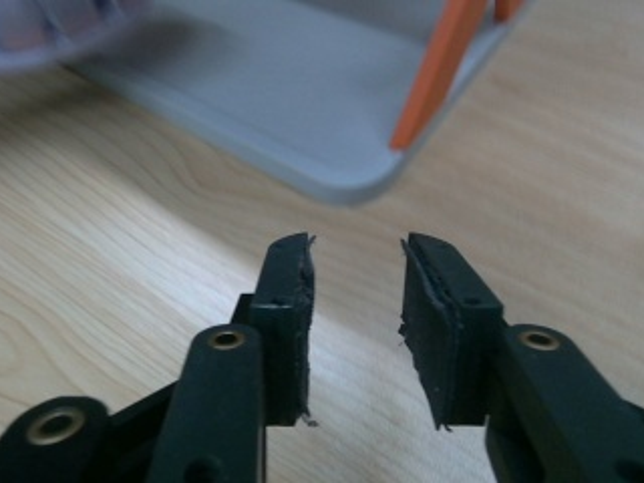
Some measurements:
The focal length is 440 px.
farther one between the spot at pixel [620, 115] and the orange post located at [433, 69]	The spot at pixel [620, 115]
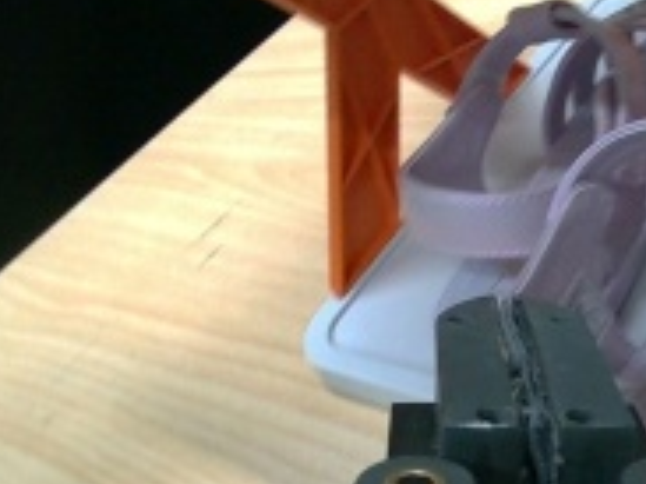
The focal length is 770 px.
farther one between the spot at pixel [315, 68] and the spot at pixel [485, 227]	The spot at pixel [315, 68]
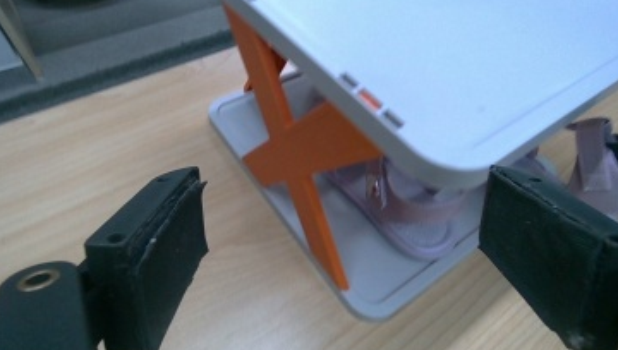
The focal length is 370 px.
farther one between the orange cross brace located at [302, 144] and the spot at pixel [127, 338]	The orange cross brace located at [302, 144]
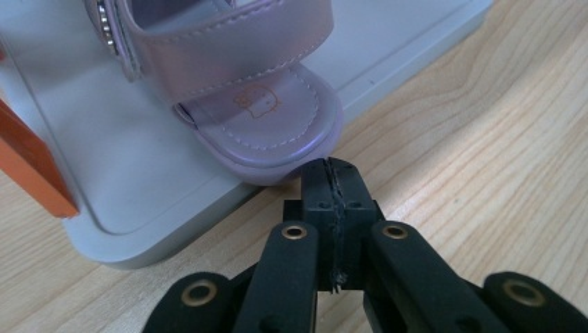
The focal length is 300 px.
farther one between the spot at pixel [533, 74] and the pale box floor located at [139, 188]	The spot at pixel [533, 74]
